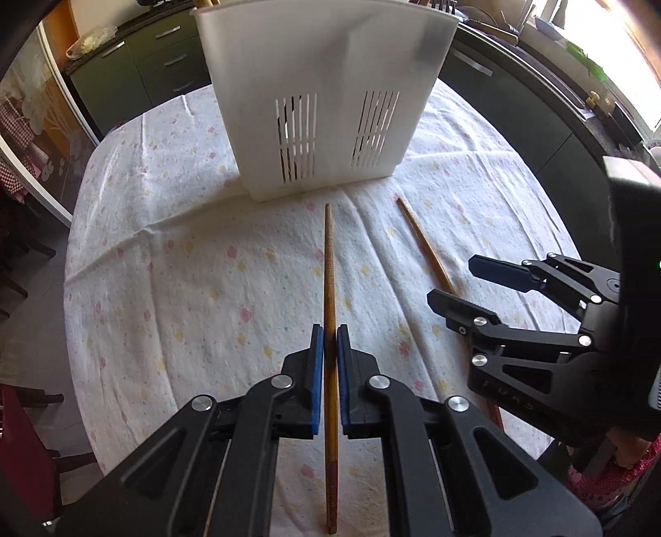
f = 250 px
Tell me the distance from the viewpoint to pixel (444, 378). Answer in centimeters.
About 16.0 cm.
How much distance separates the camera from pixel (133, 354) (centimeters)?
About 14.8 cm.
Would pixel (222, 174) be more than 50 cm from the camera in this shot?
Nope.
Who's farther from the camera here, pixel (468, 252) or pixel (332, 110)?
Pixel (468, 252).
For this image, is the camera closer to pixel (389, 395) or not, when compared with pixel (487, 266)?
Yep.
